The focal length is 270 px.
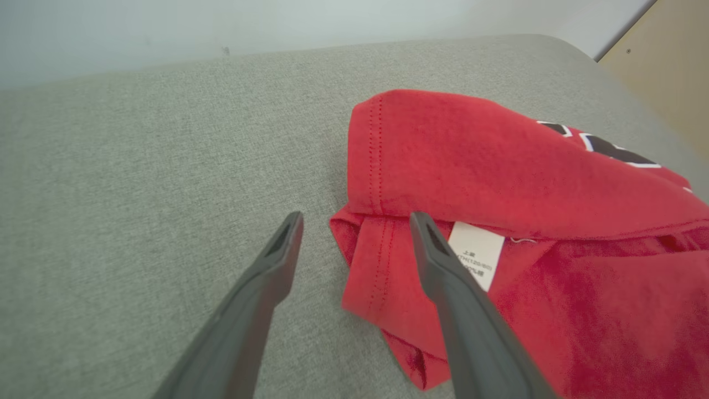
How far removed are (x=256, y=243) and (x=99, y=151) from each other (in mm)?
107

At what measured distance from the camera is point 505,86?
276 mm

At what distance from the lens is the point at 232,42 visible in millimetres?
358

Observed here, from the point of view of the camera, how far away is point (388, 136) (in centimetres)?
13.2

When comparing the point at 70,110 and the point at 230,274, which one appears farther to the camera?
the point at 70,110

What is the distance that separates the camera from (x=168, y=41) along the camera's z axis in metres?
0.321

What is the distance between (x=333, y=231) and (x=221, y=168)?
2.92 inches

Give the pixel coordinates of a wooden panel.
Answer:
(664, 71)

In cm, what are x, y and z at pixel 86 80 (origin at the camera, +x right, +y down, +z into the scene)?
(-19.1, -8.0, 18.5)

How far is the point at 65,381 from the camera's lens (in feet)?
0.303

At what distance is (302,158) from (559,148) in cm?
13.5

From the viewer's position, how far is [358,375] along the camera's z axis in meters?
0.114

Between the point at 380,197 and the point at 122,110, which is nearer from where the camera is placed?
the point at 380,197

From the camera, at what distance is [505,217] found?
127 mm

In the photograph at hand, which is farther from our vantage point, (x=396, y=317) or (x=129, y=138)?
(x=129, y=138)

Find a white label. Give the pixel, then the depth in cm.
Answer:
[476,251], 12.8 cm

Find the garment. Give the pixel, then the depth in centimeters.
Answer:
[499,165], 12.3 centimeters

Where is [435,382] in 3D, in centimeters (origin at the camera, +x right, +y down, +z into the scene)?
(3.6, 8.1, 11.2)

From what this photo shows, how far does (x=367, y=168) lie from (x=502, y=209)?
0.067m

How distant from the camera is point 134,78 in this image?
7.57 inches
